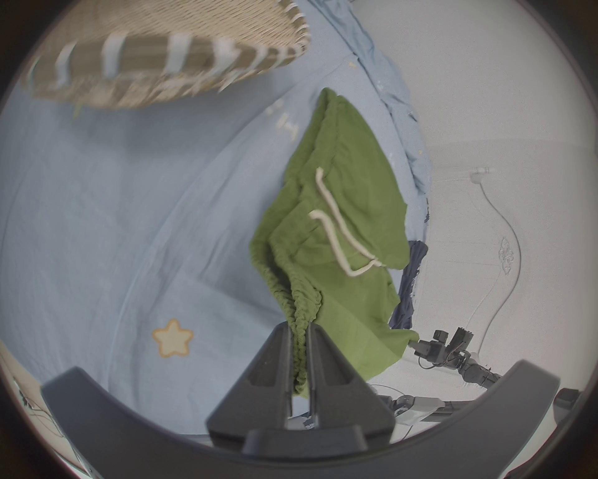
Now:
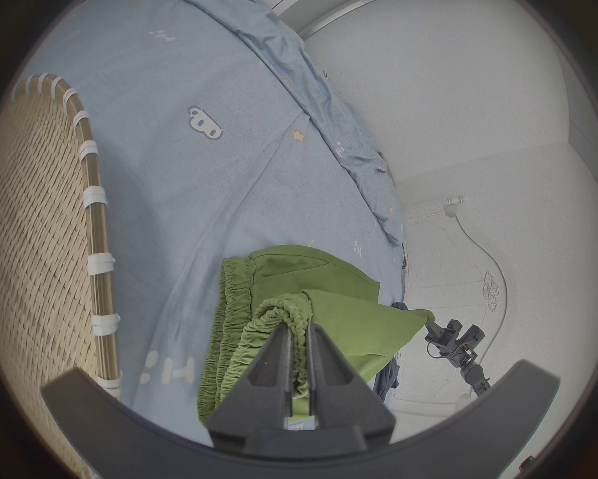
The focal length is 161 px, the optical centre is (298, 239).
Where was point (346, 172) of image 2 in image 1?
[384, 105]
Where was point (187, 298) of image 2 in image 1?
[299, 96]
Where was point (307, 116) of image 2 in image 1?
[356, 56]
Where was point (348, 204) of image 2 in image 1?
[385, 126]
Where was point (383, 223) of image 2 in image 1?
[412, 163]
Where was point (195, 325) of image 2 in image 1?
[302, 111]
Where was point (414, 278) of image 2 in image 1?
[435, 232]
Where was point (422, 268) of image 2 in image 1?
[443, 224]
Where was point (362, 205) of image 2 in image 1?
[396, 135]
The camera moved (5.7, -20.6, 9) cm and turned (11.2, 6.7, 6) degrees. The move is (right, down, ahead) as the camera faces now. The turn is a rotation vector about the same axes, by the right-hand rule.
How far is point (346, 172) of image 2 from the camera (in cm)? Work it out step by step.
Same point in image 1: (384, 105)
Lens distortion: too large to triangulate
Depth ≈ 45.7 cm
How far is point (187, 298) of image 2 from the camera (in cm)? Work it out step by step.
Same point in image 1: (299, 96)
Lens distortion: too large to triangulate
Depth ≈ 11.8 cm
